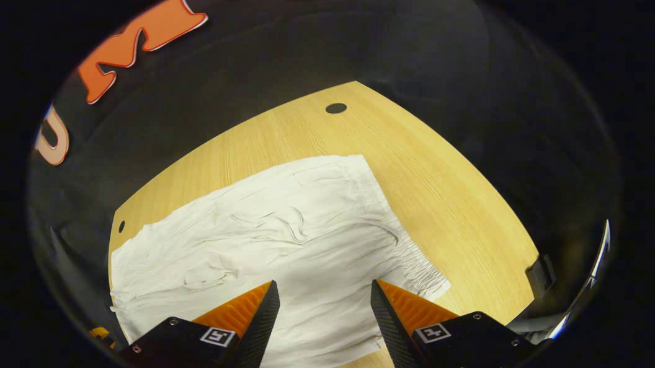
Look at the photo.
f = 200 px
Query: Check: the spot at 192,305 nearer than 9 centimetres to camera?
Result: nope
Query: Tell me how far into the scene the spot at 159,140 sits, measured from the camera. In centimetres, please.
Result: approximately 38.2 centimetres
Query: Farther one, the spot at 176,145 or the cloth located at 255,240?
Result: the spot at 176,145
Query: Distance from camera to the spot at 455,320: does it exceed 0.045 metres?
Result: yep
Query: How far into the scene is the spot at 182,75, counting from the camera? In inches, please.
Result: approximately 11.1 inches
